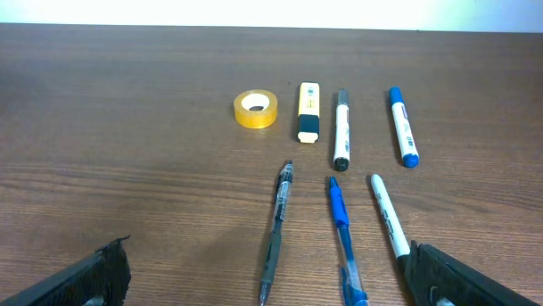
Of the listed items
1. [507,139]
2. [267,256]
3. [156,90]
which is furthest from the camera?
[156,90]

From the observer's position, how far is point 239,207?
0.27 metres

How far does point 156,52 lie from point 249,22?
0.630 feet

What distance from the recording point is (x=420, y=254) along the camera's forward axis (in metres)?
0.09

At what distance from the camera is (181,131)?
34.4 cm

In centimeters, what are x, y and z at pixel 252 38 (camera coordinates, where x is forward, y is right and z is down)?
(52.9, -3.4, -20.9)

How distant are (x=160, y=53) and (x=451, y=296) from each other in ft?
1.71

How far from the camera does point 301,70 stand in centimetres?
44.6

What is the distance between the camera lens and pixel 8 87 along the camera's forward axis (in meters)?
0.41

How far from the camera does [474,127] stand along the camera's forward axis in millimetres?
351

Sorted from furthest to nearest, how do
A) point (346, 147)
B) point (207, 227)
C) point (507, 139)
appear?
point (507, 139)
point (346, 147)
point (207, 227)

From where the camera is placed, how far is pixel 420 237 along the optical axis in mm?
246

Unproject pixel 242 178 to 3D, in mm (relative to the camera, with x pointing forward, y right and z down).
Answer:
(292, -29, 26)

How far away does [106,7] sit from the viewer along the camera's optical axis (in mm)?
559

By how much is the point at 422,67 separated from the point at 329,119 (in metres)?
0.21

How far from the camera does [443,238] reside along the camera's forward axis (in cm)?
24.6

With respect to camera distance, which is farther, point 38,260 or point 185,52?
point 185,52

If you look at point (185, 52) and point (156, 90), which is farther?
point (185, 52)

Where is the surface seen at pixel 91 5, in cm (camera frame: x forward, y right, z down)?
(55.8, -35.2, -28.8)

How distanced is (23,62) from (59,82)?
0.11m

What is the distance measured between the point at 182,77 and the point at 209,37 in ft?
0.46

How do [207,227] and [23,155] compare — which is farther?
[23,155]

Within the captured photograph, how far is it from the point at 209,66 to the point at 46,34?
35.6cm
